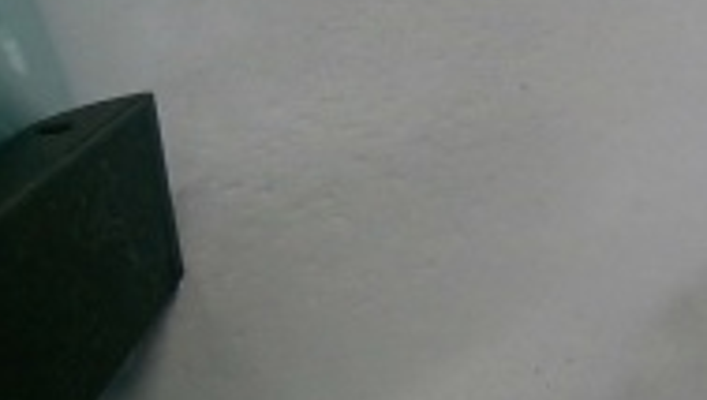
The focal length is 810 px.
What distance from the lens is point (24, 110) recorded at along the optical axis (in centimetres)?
8.0

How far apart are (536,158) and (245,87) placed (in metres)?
0.039

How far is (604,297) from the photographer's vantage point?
0.303 ft

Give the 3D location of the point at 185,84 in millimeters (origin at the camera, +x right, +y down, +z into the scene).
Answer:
(-21, -15, 111)

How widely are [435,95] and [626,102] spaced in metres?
0.025

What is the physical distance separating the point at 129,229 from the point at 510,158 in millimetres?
45

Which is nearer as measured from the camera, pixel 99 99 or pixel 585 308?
pixel 585 308

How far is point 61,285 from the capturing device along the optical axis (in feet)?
0.240

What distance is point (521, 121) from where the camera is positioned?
0.102m

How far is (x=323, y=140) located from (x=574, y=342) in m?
0.040

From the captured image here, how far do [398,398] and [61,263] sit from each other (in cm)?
3.9

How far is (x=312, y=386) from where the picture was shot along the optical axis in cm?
9.5

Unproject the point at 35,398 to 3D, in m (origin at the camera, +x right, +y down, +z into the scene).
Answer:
(-0.024, 0.015, 0.070)

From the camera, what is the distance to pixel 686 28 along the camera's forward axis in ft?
0.337

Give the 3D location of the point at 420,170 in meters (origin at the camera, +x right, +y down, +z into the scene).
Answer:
(0.009, -0.004, 0.102)

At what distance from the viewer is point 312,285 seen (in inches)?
3.91

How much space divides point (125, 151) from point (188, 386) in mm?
30

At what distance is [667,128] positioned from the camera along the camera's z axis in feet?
0.322

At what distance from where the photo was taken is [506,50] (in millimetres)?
106

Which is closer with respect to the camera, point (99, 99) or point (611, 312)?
point (611, 312)
